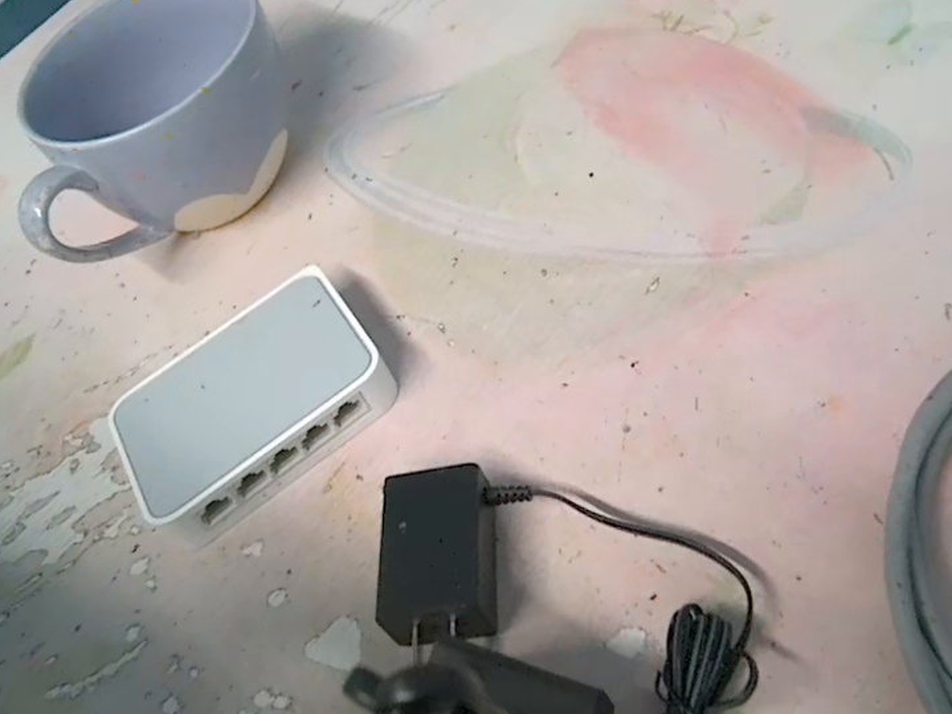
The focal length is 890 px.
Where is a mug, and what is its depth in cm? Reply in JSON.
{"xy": [168, 166], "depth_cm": 39.3}
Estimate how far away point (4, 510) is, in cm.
38.3
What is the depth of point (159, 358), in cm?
41.1
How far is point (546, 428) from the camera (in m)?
0.338
